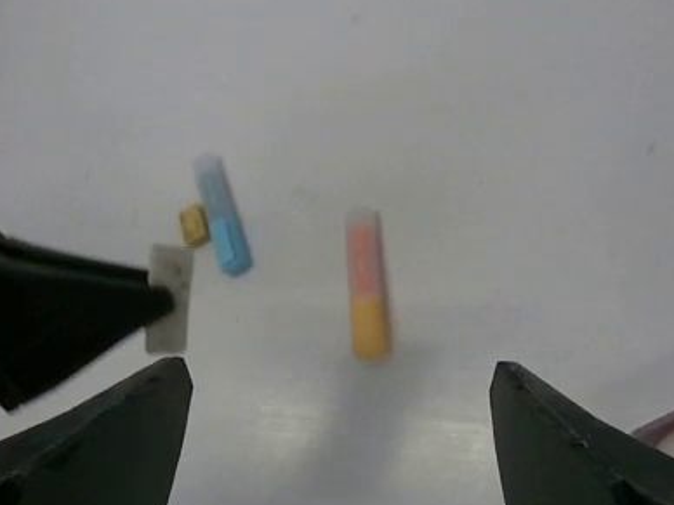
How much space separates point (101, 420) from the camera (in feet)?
0.346

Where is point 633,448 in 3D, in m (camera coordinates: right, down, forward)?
(0.041, 0.027, 0.092)

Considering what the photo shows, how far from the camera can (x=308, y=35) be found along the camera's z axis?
61.7 cm

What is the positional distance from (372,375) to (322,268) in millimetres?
97

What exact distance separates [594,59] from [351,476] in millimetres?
346

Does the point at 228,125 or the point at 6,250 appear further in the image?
the point at 228,125

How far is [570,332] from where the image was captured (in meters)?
0.438

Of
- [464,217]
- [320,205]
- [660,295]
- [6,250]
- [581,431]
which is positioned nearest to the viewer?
[581,431]

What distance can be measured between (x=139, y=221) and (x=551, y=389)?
55.6 centimetres

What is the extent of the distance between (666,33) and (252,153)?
335 mm

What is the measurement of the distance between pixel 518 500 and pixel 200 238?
19.12 inches

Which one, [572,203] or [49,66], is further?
[49,66]

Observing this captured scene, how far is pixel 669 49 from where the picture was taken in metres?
0.473

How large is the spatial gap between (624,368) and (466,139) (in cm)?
20.4

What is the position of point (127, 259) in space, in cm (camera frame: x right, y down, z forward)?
(-18.8, 0.7, 62.0)

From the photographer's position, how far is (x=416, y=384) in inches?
18.50

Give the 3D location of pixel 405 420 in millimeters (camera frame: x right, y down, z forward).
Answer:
(47, 116, 464)

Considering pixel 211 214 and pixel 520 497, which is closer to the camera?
pixel 520 497

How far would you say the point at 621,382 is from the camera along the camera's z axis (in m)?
0.415

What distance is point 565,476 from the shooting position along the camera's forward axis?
95 millimetres

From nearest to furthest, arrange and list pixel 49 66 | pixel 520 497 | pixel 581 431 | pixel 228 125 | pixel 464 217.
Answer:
pixel 581 431 → pixel 520 497 → pixel 464 217 → pixel 228 125 → pixel 49 66

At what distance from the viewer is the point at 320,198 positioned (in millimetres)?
554

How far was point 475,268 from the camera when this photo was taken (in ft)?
1.575
